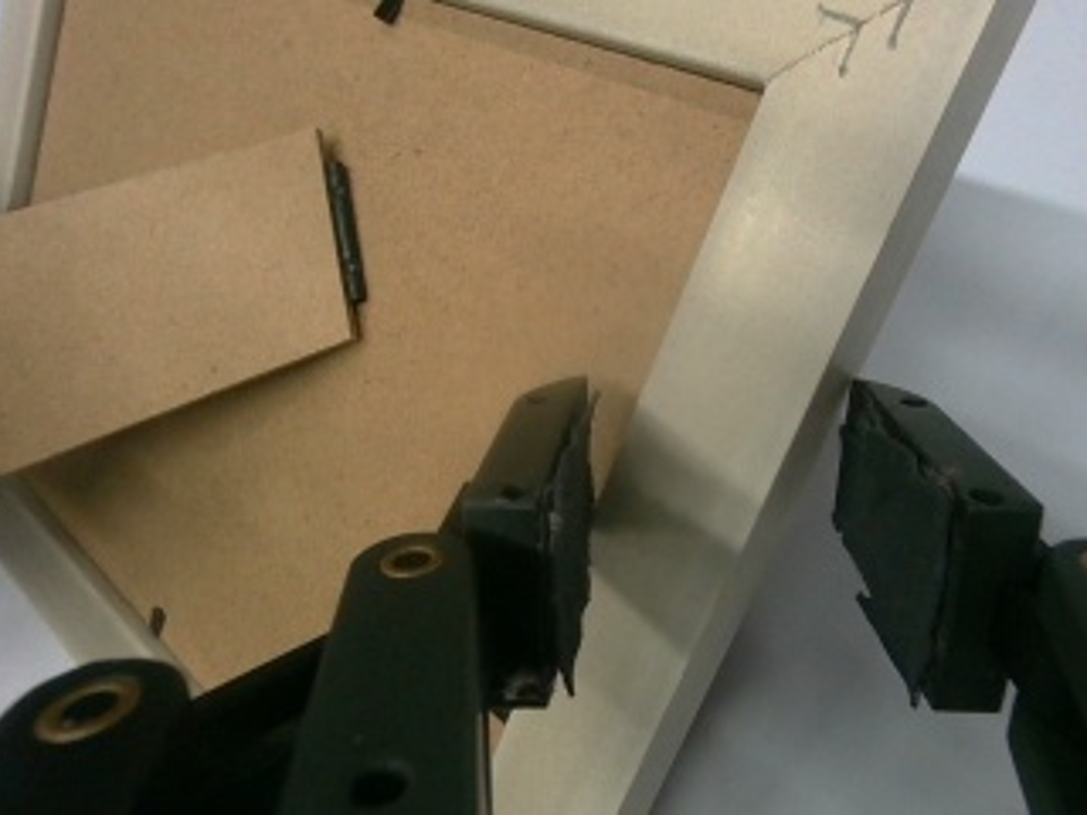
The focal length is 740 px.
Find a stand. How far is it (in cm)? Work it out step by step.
Position in the image: (130, 324)
Edge pixels: (99, 187), (162, 413)
Span in the image = √((162 - 99)² + (413 - 187)²) = 235 px
True span ≈ 4.5 cm
Distance = focal length · true span / span in the image = 740 · 4.5 / 235 = 14.2 cm
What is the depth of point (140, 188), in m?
0.139
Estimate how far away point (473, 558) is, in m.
0.069
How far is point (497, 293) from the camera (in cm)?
11.7
